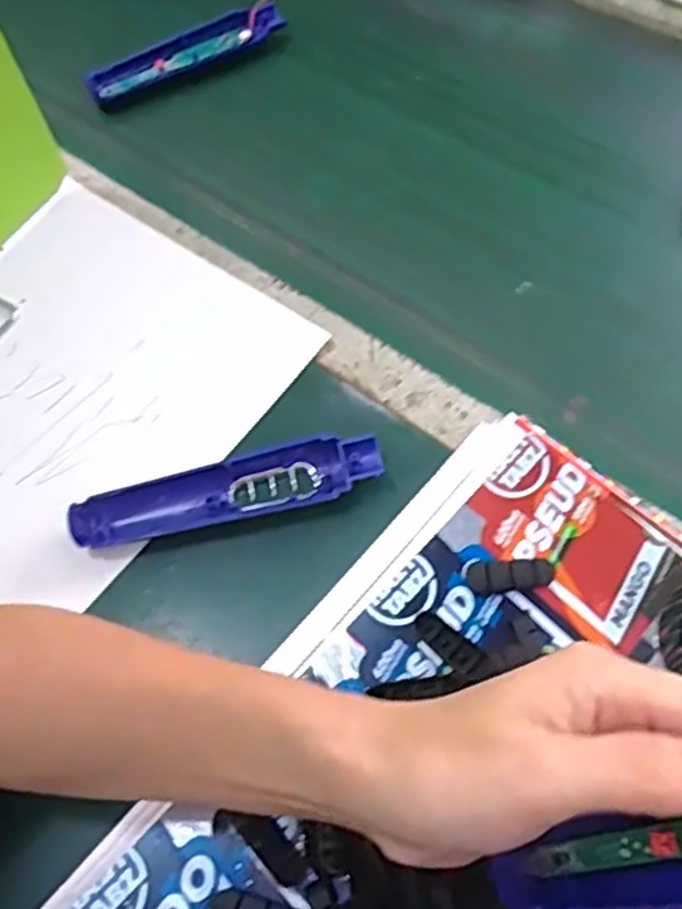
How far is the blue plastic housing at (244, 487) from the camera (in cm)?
44.8
